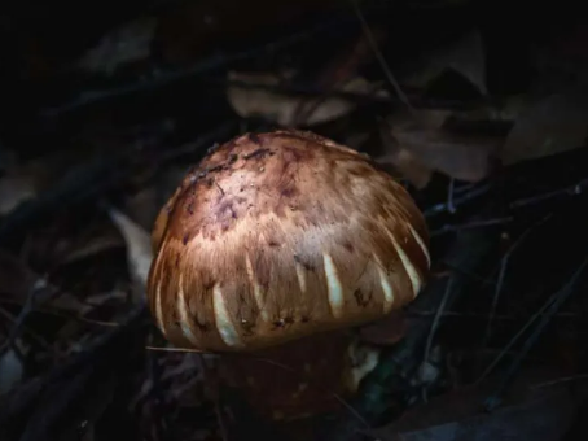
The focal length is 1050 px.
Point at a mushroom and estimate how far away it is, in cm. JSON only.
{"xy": [282, 244], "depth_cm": 28.3}
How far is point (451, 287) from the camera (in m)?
0.345
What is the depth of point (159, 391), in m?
0.360
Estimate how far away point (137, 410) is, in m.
0.358
